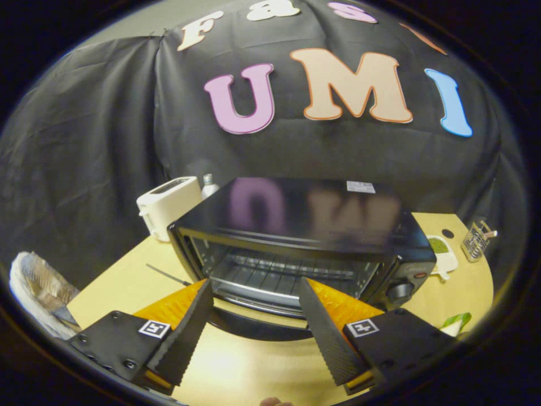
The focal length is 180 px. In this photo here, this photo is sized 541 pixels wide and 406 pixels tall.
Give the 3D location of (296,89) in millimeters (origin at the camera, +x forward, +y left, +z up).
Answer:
(475, -86, 412)

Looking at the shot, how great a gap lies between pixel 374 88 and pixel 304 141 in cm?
32.6

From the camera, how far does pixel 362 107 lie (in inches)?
17.21

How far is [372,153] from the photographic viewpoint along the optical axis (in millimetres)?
505

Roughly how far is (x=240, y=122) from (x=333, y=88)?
1.157ft

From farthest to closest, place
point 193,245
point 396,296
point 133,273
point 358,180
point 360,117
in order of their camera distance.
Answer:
point 358,180 > point 360,117 > point 133,273 > point 193,245 > point 396,296

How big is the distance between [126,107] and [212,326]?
938 mm

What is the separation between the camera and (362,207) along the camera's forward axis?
0.218m

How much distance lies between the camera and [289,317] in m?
0.225

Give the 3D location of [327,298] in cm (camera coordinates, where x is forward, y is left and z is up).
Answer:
(10.5, -3.9, -7.3)

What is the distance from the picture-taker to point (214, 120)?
2.078 ft

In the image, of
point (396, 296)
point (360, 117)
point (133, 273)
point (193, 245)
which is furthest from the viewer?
point (360, 117)

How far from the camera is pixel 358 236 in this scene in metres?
0.161

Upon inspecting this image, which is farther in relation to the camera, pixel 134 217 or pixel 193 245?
pixel 134 217

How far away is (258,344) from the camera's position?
0.652 feet

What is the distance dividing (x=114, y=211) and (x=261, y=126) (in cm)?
68.0

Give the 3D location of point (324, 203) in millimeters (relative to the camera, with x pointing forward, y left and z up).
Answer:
(232, -70, -1)

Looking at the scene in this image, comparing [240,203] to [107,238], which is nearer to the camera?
[240,203]

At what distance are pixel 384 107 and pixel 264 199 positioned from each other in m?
0.506

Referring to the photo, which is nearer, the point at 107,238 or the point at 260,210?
the point at 260,210

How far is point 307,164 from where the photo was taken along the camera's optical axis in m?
0.612

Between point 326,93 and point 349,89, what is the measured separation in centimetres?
7.6

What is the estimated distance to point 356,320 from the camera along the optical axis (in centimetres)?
7.3
